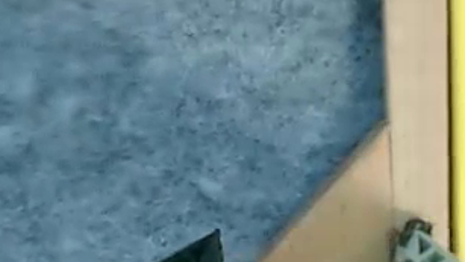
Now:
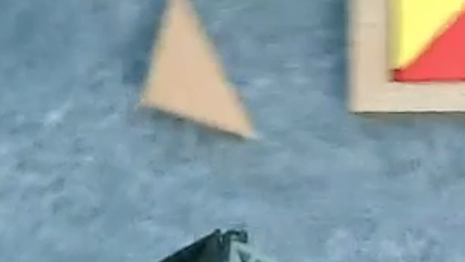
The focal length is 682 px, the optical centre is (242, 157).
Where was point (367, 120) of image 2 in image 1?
out of view
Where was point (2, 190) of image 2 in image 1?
out of view
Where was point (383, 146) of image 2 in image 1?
out of view
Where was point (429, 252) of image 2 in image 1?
out of view
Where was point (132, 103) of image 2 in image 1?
out of view
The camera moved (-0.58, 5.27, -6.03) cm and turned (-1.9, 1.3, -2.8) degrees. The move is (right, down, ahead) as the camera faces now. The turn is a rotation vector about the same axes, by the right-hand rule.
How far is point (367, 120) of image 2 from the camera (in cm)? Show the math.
Same point in image 1: out of view, so can't triangulate
Estimated depth: about 20.0 cm
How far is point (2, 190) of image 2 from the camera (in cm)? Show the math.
Same point in image 1: out of view, so can't triangulate
Estimated depth: about 21.6 cm
